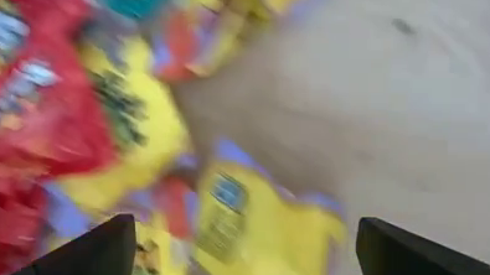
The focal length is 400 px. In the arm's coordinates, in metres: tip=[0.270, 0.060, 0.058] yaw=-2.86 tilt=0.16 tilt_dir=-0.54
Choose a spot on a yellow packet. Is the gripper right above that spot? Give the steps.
Yellow packet: pixel (262, 238)
Spot straight below the gripper: (253, 181)
Gap right in the picture ~ 0.004 m
Gap up in the picture ~ -0.021 m
Picture right, in the arm's axes = (cos(yaw), sin(yaw)) = (cos(-2.86), sin(-2.86)) = (-0.961, -0.278)
Picture up, in the arm's axes = (-sin(yaw), cos(yaw)) = (0.278, -0.961)
Move = gap right * picture right + gap up * picture up = 0.004 * (-0.961, -0.278) + (-0.021) * (0.278, -0.961) = (-0.010, 0.019) m
New position = tip + move = (0.270, 0.060) + (-0.010, 0.019) = (0.260, 0.079) m
Distance to move = sqrt((-0.010)**2 + 0.019**2) = 0.021 m
Lined up (within 0.02 m)? 0.021 >= 0.02, so no
